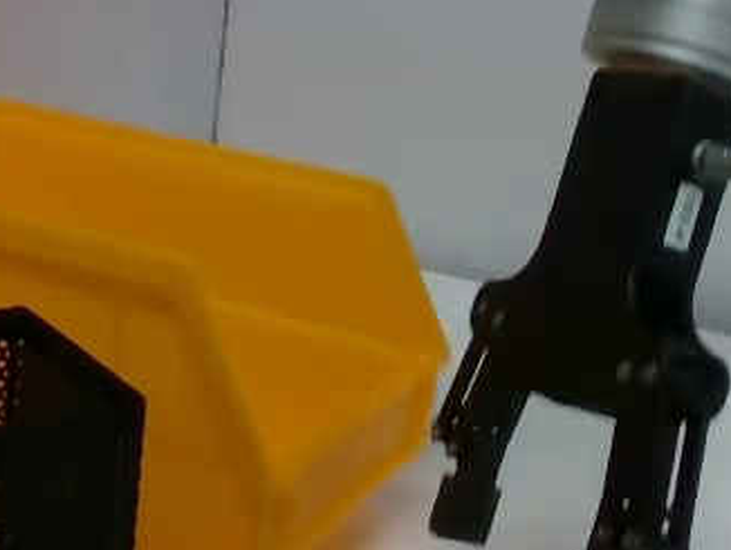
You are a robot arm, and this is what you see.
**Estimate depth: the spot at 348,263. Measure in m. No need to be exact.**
0.51

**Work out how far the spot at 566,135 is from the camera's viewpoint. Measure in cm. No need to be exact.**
79

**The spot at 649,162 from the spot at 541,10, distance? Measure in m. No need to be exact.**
0.43

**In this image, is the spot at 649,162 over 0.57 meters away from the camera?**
No.

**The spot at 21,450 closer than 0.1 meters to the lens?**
No.

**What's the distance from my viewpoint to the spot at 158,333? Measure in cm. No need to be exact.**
40

